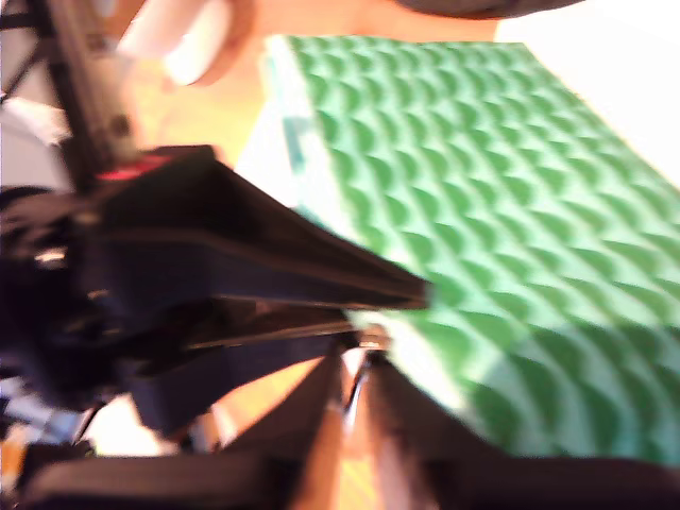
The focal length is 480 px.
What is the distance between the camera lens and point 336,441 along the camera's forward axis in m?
0.112

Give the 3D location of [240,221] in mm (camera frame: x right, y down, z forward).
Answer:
(-30, -10, 134)

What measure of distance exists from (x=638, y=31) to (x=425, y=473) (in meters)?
0.269

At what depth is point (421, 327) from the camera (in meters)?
0.124

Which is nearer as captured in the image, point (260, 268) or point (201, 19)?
point (260, 268)

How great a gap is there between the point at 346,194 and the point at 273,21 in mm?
472

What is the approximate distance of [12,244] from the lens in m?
0.130

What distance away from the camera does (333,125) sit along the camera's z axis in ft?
0.563

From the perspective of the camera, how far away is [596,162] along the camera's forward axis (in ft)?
0.630

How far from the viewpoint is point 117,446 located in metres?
0.474

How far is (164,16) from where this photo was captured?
56.8cm

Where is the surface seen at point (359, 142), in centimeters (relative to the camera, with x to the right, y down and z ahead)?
(0.4, -4.1, 17.0)

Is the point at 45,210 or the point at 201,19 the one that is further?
the point at 201,19

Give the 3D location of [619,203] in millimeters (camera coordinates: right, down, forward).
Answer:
(99, -20, 176)

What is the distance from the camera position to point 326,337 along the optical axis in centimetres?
13.7

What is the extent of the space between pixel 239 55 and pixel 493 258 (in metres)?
0.525

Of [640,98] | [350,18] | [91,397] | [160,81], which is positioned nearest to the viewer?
[91,397]

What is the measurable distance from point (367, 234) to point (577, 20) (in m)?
0.221

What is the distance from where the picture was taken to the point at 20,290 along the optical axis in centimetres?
13.4

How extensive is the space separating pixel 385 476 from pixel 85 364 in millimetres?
96

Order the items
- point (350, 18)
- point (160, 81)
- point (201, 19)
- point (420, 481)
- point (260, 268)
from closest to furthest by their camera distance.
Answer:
point (420, 481) → point (260, 268) → point (350, 18) → point (201, 19) → point (160, 81)

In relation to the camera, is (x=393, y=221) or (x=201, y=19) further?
(x=201, y=19)

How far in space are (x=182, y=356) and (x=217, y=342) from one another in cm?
1.0
